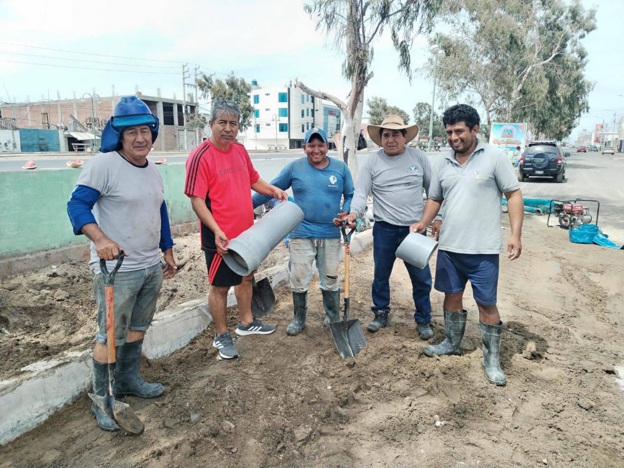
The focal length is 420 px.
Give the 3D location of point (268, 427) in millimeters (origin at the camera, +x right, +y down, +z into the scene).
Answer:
(-253, 1115, 2402)

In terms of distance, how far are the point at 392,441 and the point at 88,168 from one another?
221cm

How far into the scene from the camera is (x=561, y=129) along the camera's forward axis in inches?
1519

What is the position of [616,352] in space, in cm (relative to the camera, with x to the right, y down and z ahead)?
(246, 96, 337)

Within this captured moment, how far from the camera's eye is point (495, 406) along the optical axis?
8.54ft

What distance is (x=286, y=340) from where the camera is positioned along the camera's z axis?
11.4 ft

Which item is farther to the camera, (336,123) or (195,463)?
(336,123)

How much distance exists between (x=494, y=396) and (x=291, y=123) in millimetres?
64328

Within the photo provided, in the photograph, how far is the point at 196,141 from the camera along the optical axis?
44.0 m

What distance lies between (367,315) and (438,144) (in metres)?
41.5

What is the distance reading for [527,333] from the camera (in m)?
3.67

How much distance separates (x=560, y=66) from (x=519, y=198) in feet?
89.3

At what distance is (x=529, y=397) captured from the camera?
2701mm

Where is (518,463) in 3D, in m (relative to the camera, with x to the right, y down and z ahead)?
(1.06, 1.18, 2.14)

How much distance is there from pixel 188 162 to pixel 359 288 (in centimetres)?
268

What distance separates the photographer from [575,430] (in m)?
2.37

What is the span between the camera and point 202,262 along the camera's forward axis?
18.3 ft

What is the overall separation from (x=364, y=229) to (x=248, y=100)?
34675 millimetres

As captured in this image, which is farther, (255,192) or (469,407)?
(255,192)

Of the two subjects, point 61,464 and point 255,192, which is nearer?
point 61,464

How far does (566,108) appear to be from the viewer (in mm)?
27625

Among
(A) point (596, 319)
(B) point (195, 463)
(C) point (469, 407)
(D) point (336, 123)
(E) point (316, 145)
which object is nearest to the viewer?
(B) point (195, 463)

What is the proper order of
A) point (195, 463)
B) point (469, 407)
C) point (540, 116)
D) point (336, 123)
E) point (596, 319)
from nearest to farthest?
1. point (195, 463)
2. point (469, 407)
3. point (596, 319)
4. point (540, 116)
5. point (336, 123)
